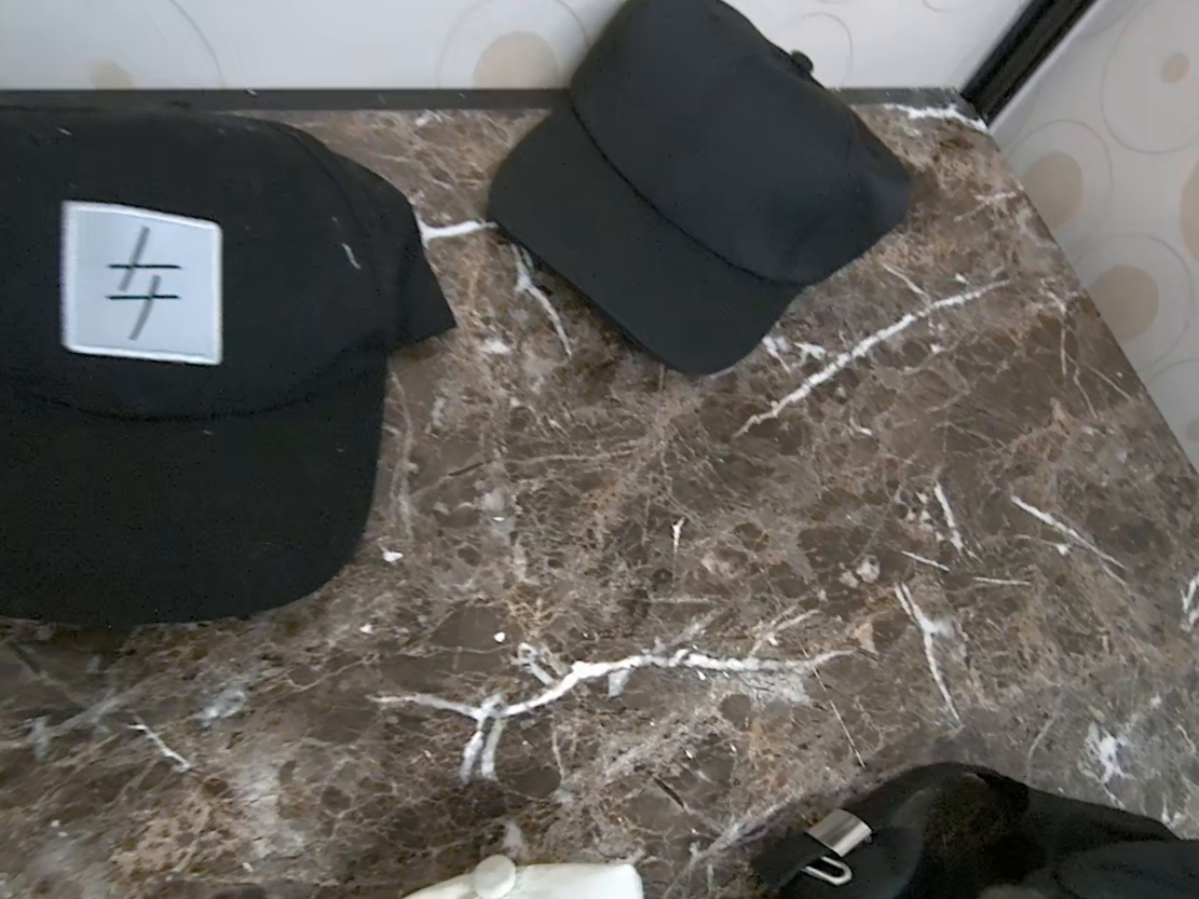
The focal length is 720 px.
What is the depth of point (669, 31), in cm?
38.8
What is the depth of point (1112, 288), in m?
0.597
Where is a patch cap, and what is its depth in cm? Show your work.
Pixel: (134, 364)
Endpoints: (151, 112), (151, 623)
Span in the image = 623 - 112 = 511 px
Real span ≈ 17.8 cm
Depth = focal length × real span / span in the image = 720 × 17.8 / 511 = 25.1 cm
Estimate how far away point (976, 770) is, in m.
0.348
